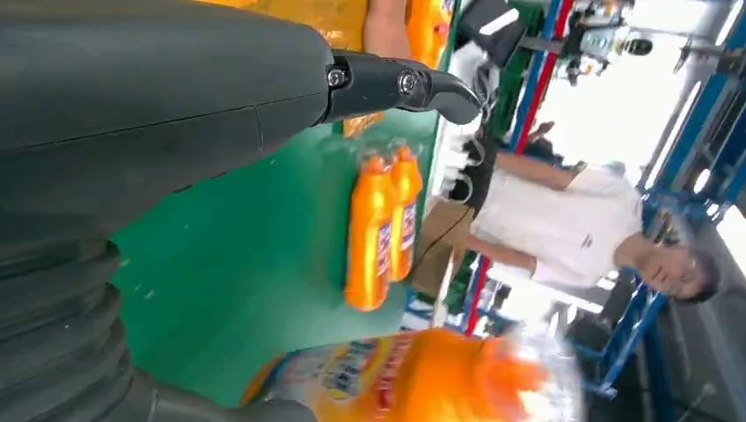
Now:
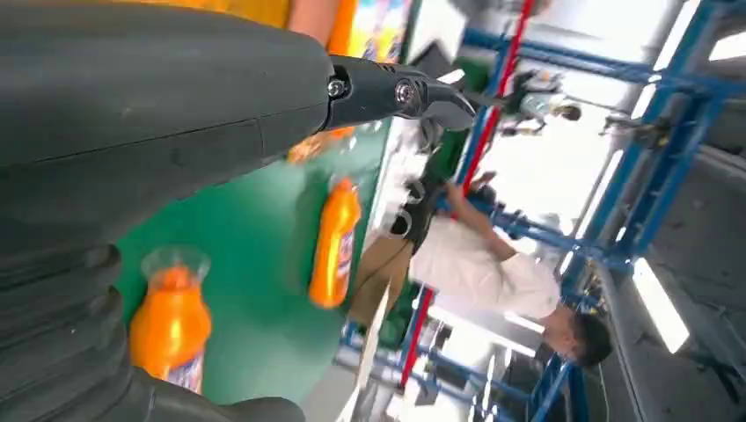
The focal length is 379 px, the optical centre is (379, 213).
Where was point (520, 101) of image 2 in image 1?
[579, 41]
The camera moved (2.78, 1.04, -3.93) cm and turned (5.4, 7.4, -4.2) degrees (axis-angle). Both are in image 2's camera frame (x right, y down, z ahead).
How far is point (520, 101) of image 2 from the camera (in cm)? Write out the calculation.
Match in image 1: (579, 41)
Lens distortion: small
Corrected for the turn = (579, 41) rotated by (-5.4, -7.4, 4.2) degrees = (524, 103)
Shift in x = 524 - 520 = 4 px, too small to triangulate
Depth by eye ≈ 345.8 cm
